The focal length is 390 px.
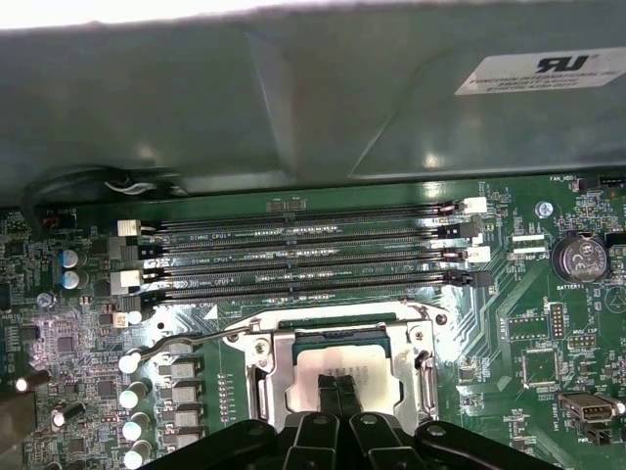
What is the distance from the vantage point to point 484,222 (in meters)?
0.177

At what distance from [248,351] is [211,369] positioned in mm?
20

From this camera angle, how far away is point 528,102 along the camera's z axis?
84mm

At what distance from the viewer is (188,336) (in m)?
0.170

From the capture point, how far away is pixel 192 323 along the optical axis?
0.172 metres

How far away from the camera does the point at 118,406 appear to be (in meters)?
0.171

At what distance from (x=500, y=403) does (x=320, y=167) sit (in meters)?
0.136

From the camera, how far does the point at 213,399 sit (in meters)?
0.172

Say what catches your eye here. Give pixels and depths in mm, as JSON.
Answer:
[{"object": "cpu cover", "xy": [281, 364], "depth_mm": 165}]

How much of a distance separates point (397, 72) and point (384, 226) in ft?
0.363

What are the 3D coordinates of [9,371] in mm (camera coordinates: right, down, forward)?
(-135, 58, 169)

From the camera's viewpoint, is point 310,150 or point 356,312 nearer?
point 310,150

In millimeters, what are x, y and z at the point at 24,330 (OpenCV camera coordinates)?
(-128, 40, 169)

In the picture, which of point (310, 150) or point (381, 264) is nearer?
point (310, 150)

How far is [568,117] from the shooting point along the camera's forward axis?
0.098 m

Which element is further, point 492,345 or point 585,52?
point 492,345

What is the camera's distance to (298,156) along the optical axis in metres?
0.123

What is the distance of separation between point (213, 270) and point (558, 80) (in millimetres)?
142
